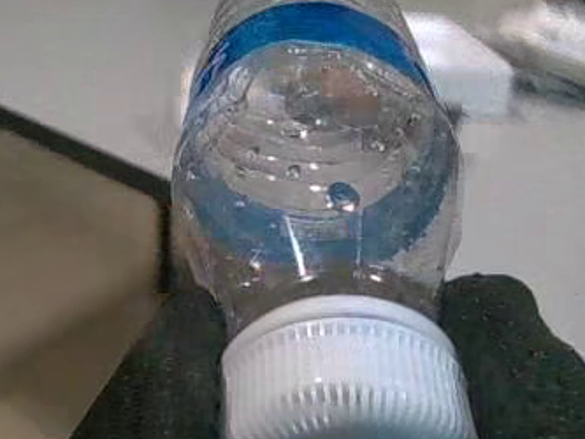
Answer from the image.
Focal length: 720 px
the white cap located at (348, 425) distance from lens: 2.7 inches.
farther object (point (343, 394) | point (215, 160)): Point (215, 160).
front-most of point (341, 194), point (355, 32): Point (341, 194).
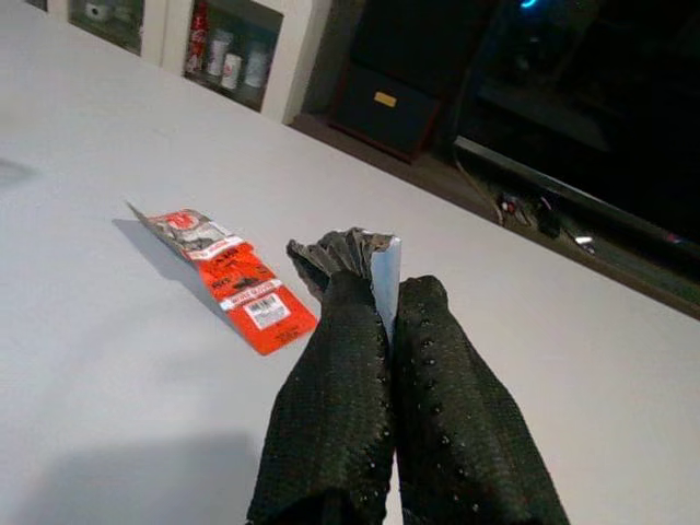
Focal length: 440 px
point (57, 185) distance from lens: 12.8 inches.
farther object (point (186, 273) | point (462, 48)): Point (462, 48).
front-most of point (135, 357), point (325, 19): Point (135, 357).
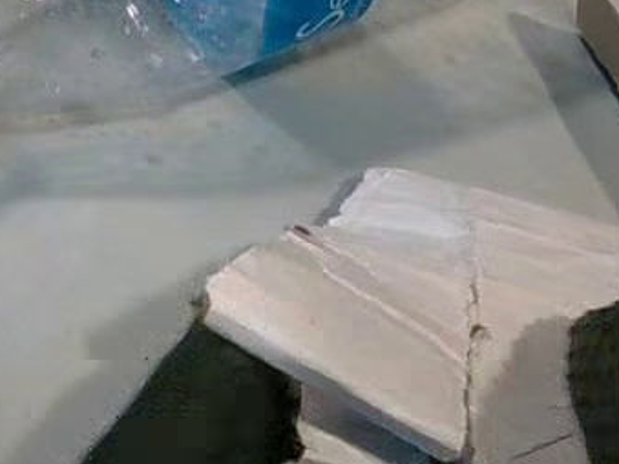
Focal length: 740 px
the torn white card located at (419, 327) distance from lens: 3.7 inches.
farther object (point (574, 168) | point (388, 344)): Point (574, 168).
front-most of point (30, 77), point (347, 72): Point (30, 77).
